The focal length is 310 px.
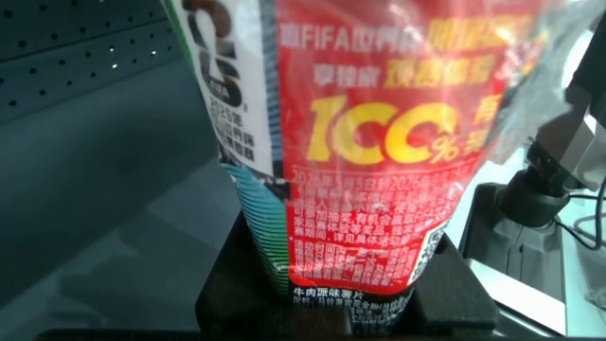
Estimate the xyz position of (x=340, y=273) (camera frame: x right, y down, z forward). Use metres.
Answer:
(0.008, 0.021, 0.065)

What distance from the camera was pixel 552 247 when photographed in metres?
0.492

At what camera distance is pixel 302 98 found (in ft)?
0.146

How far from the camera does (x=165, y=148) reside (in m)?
0.313

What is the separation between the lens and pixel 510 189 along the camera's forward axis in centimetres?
50.6

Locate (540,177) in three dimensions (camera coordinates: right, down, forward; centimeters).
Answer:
(36.2, 0.5, 46.5)

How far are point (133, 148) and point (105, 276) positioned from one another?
0.129m

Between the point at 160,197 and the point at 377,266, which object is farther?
the point at 160,197

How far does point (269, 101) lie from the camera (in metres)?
0.046

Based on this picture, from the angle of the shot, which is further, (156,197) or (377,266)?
(156,197)

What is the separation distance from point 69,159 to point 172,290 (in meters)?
0.154

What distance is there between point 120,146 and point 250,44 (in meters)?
0.307

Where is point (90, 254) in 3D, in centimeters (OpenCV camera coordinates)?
(-15.8, 5.9, 22.8)

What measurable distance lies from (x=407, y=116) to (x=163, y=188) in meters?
0.279

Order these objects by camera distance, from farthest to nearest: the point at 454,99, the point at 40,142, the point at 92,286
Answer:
the point at 40,142 > the point at 92,286 > the point at 454,99

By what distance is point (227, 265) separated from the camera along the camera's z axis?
0.076 metres

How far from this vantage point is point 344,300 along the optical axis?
6.9 centimetres

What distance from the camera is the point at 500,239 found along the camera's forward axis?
495 mm

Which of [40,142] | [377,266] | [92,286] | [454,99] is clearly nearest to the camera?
[454,99]

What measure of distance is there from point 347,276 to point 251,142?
0.114 feet

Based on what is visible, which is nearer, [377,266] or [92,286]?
[377,266]

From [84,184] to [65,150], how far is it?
0.044m

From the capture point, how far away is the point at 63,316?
19.9 centimetres
